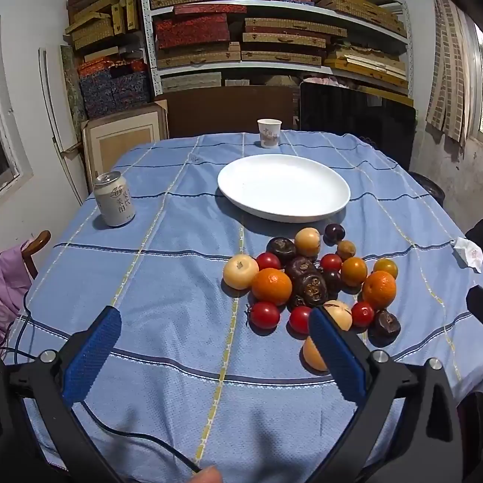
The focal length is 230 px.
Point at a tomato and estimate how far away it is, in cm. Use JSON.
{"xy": [263, 312], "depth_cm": 22.4}
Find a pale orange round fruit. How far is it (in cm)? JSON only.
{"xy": [272, 285], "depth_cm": 23.3}
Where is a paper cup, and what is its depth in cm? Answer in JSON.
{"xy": [269, 128], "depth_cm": 59.0}
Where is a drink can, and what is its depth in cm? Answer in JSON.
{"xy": [110, 190], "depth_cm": 35.5}
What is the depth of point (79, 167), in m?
1.44
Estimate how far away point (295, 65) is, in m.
1.07
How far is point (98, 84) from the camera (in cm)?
121.4
